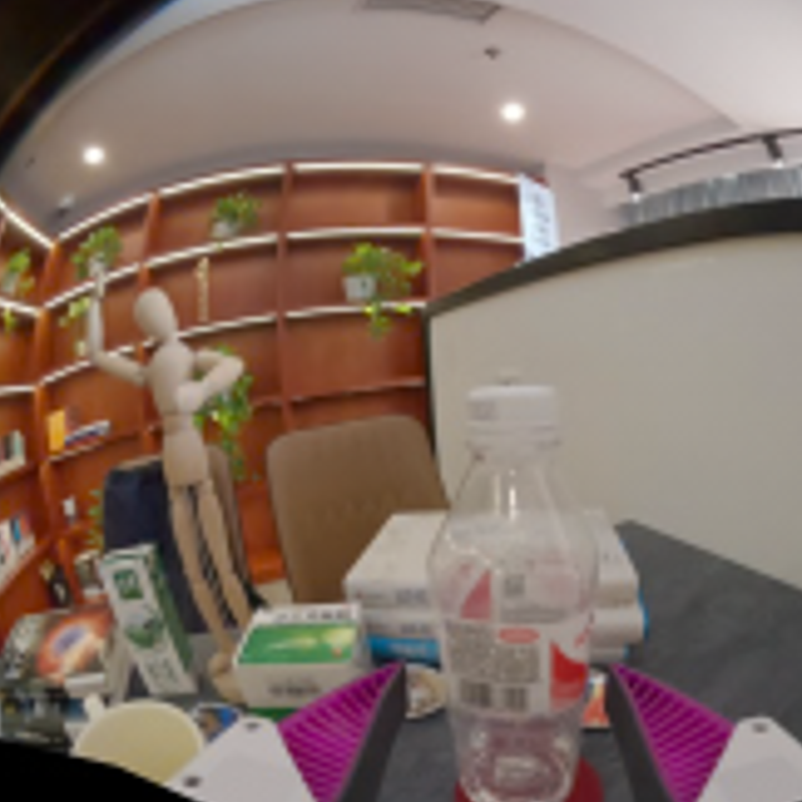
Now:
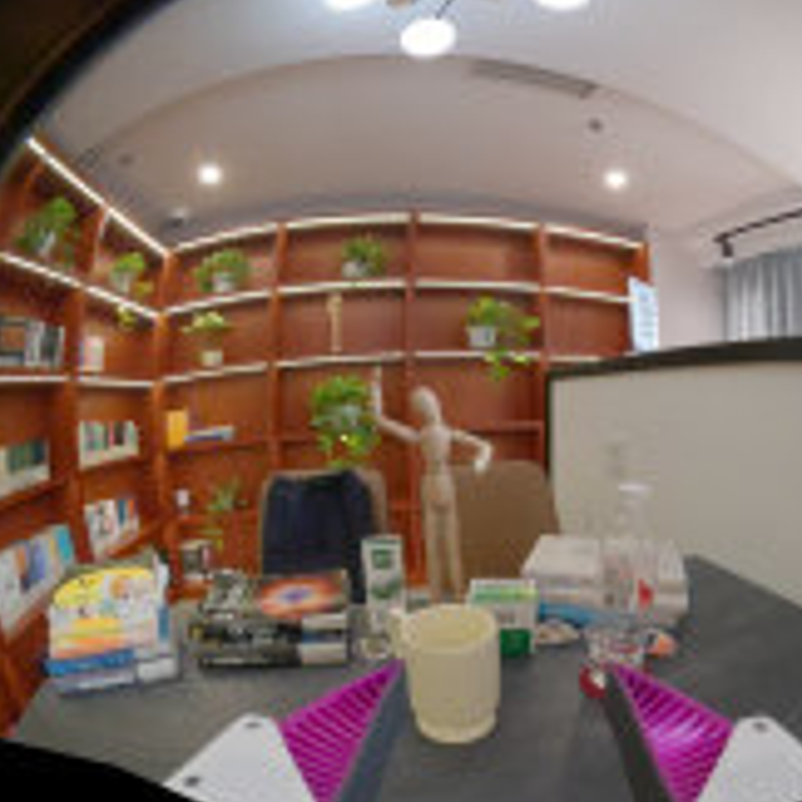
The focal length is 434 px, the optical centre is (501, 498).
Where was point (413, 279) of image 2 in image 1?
[285, 232]
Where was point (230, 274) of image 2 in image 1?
[103, 254]
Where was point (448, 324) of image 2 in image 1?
[323, 278]
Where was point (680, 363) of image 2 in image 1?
[590, 260]
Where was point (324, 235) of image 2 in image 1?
[197, 199]
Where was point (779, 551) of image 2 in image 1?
[764, 511]
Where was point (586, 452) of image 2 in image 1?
[473, 398]
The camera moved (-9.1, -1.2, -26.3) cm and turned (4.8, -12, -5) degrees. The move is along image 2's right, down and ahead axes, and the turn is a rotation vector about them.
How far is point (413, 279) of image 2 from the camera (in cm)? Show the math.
Match in image 1: (285, 232)
Lens distortion: too large to triangulate
Estimated depth ≈ 217.6 cm
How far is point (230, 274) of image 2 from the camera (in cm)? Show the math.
Match in image 1: (103, 254)
Lens distortion: too large to triangulate
Estimated depth ≈ 186.7 cm
